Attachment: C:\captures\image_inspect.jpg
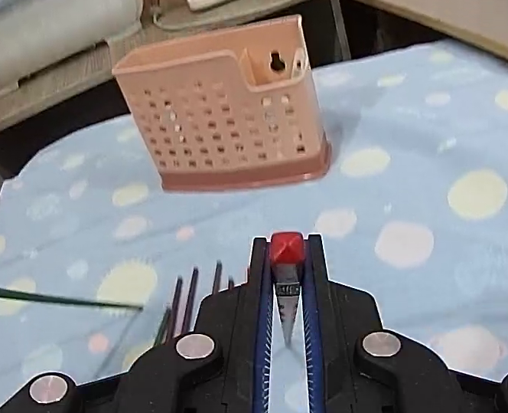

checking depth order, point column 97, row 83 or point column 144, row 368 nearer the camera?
Comparing point column 97, row 83 with point column 144, row 368, the nearer to the camera is point column 144, row 368.

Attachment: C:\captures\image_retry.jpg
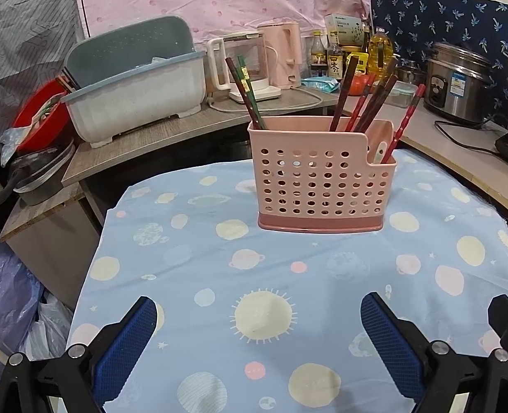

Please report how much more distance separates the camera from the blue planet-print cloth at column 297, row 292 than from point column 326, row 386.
The distance from the camera to the blue planet-print cloth at column 297, row 292 exceeds that to point column 326, row 386 by 0.090 meters.

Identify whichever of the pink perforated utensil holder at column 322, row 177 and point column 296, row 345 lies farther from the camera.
Ranking the pink perforated utensil holder at column 322, row 177 and point column 296, row 345 by depth, the farther comes out as the pink perforated utensil holder at column 322, row 177.

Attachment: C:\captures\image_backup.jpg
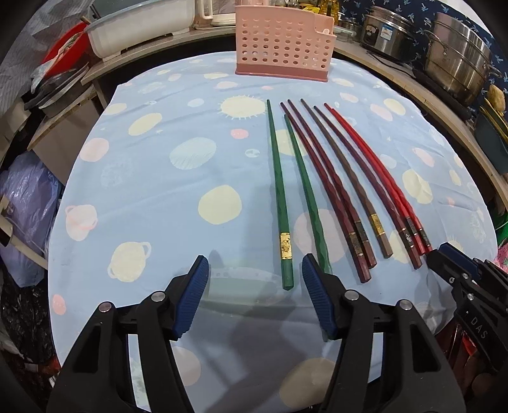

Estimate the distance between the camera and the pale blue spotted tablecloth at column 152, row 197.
The estimated depth of the pale blue spotted tablecloth at column 152, row 197 from the camera is 0.160 meters.

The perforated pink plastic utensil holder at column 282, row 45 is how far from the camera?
The image puts the perforated pink plastic utensil holder at column 282, row 45 at a depth of 0.259 meters.

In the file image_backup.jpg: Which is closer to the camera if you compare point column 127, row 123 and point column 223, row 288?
Of point column 127, row 123 and point column 223, row 288, nearest the camera position is point column 223, row 288.

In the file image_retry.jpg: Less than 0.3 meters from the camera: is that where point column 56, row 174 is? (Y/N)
N

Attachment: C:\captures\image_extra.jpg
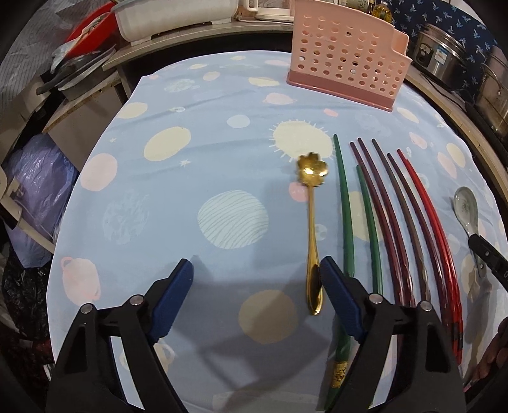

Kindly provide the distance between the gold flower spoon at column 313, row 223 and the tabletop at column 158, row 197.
Measured point to point, the gold flower spoon at column 313, row 223 and the tabletop at column 158, row 197 are 0.122 meters apart.

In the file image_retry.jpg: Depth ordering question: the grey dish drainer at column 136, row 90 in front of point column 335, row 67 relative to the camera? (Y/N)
Y

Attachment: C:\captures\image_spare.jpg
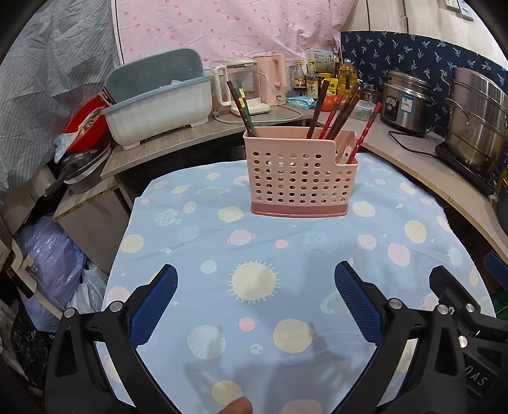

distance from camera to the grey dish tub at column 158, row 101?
The camera depth at the grey dish tub at column 158, row 101 is 0.515 meters.

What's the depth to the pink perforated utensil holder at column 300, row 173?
By my estimate, the pink perforated utensil holder at column 300, row 173 is 0.297 meters from the camera.

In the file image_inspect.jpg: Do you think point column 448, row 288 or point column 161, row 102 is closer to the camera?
Point column 448, row 288 and point column 161, row 102 differ in depth, and the closer of them is point column 448, row 288.

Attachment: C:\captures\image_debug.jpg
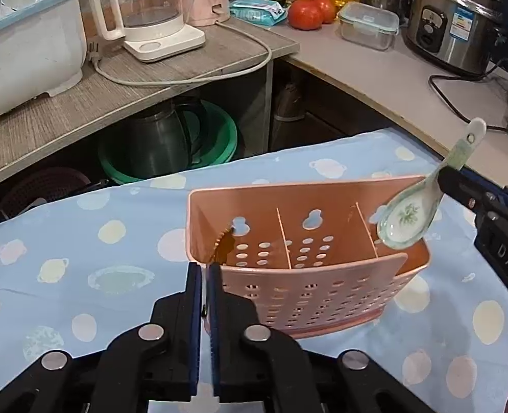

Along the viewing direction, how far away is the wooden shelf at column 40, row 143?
The range from the camera to the wooden shelf at column 40, row 143 is 0.364 meters.

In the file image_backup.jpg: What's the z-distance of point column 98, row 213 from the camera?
The distance from the camera to point column 98, row 213 is 0.148 meters.

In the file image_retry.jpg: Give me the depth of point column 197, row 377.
From where the picture was taken, point column 197, row 377 is about 0.201 meters away.

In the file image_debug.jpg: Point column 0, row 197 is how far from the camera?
Relative to the camera, point column 0, row 197 sits at a depth of 0.578 meters.

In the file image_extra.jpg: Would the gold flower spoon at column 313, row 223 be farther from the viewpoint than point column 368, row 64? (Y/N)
N

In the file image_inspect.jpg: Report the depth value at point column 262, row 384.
Point column 262, row 384 sits 0.077 meters from the camera.

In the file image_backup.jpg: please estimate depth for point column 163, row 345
From the lens, point column 163, row 345 is about 0.048 meters away.

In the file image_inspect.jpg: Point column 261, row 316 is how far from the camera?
The depth of point column 261, row 316 is 0.093 meters.

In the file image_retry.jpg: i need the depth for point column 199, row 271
By my estimate, point column 199, row 271 is 0.313 meters from the camera.

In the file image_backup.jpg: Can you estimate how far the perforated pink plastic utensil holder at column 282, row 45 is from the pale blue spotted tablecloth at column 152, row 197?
A straight line from the pale blue spotted tablecloth at column 152, row 197 to the perforated pink plastic utensil holder at column 282, row 45 would be 0.330 meters long.

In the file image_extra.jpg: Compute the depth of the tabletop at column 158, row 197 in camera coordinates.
The distance between the camera and the tabletop at column 158, row 197 comes out to 0.146 meters.

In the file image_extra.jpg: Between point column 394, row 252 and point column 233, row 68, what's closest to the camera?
In the comparison between point column 394, row 252 and point column 233, row 68, the closer to the camera is point column 394, row 252.

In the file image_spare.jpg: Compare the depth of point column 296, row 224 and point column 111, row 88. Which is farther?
Given point column 296, row 224 and point column 111, row 88, the farther one from the lens is point column 111, row 88.

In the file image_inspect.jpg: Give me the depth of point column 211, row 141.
Looking through the camera, point column 211, row 141 is about 0.463 meters away.

